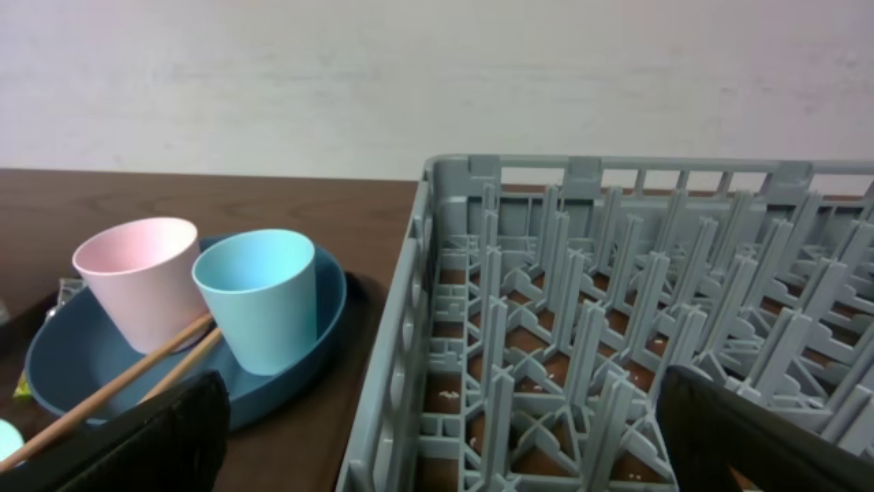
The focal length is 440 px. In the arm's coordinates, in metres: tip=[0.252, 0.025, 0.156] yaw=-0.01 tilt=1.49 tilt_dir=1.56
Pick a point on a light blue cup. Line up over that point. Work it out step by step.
Light blue cup: pixel (253, 272)
Where the gripper would land: below the image
Error right in the image ≈ -0.133 m
Error up in the image ≈ 0.199 m
Image right, in the arm's axes = (cos(yaw), sin(yaw)) = (cos(-0.01), sin(-0.01)) = (1.000, -0.010)
Image up, in the arm's axes = (-sin(yaw), cos(yaw)) = (0.010, 1.000)
Move = error right × image right + error up × image up = -0.133 × (1.000, -0.010) + 0.199 × (0.010, 1.000) = (-0.131, 0.200) m
New position = tip + move = (0.252, 0.025) + (-0.131, 0.200) = (0.121, 0.225) m
Distance to move = √((-0.131)² + 0.200²) = 0.239 m
Lined up to begin with (within 0.02 m)? 0.239 ≥ 0.02, so no
